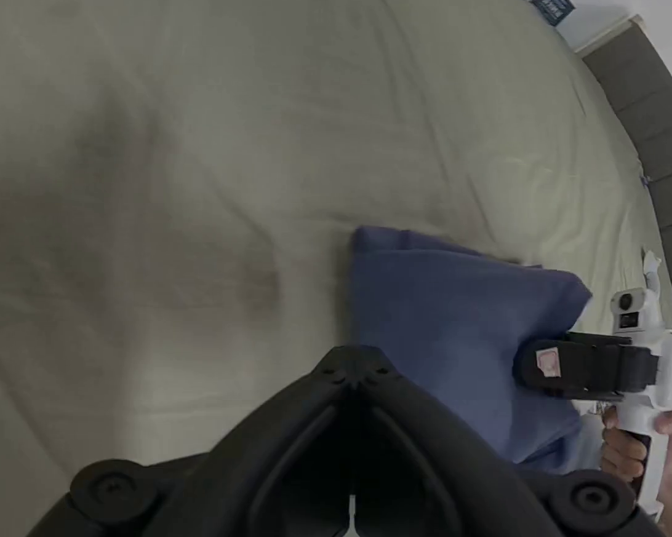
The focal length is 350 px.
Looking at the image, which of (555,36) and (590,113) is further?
(555,36)

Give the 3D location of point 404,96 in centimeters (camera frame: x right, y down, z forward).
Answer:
(5.7, -14.4, 26.5)

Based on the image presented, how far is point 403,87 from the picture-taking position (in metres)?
0.27

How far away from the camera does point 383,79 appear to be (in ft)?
0.84

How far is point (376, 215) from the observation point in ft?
0.73

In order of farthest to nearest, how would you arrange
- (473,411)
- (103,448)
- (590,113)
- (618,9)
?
1. (618,9)
2. (590,113)
3. (473,411)
4. (103,448)

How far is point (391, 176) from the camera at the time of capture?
0.24 m

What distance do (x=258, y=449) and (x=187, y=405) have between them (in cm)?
9.6

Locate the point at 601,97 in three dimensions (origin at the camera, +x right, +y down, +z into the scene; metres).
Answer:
(0.919, -0.552, 0.863)

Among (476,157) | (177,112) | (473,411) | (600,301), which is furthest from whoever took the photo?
(600,301)

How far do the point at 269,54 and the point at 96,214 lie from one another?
0.15 m

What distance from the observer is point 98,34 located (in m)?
0.14

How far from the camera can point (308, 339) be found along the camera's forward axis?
0.18m

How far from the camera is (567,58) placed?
0.77 m

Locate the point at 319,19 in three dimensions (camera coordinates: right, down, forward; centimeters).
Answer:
(-1.7, -20.0, 23.3)

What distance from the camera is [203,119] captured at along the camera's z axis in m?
0.17

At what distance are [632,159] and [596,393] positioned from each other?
1.04 m

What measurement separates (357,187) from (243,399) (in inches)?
5.56

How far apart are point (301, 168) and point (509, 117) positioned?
0.32 metres

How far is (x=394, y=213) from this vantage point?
0.753ft

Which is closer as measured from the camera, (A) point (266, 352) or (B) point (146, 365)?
(B) point (146, 365)

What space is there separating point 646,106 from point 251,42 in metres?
1.33
